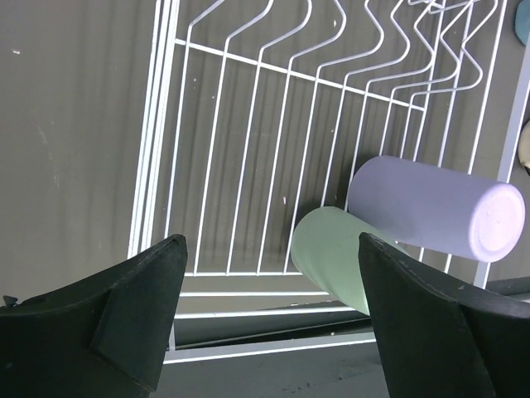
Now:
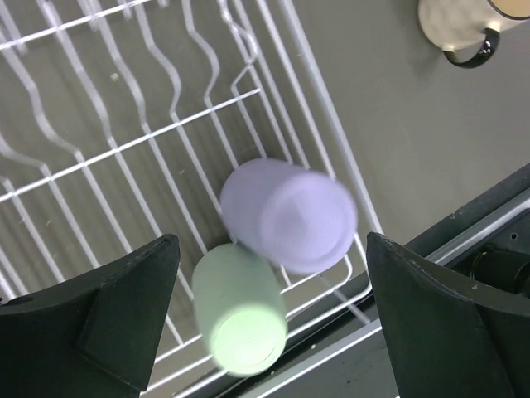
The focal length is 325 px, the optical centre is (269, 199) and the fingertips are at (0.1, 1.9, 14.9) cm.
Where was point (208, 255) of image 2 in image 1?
[323, 209]
